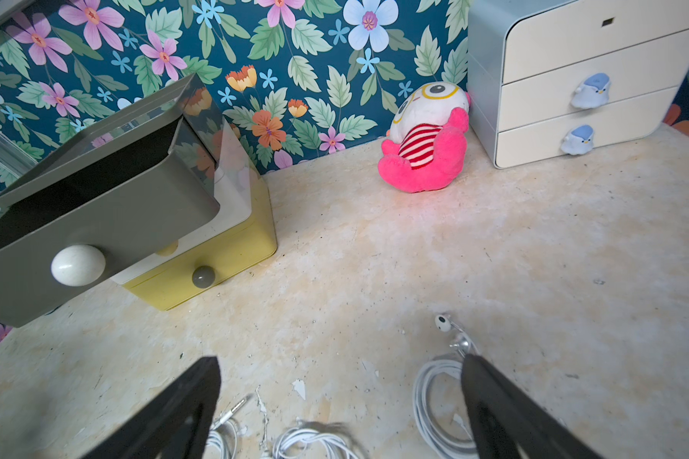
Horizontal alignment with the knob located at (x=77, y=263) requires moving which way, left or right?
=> Confirmed: left.
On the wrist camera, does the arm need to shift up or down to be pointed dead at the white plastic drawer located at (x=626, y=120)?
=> Up, in the camera frame.
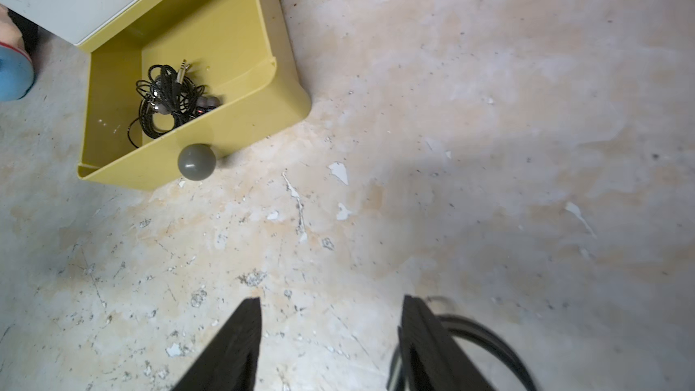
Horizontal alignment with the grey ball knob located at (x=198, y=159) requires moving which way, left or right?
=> Confirmed: left.
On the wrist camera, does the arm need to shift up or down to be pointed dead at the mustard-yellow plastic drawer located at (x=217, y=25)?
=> Up, in the camera frame.
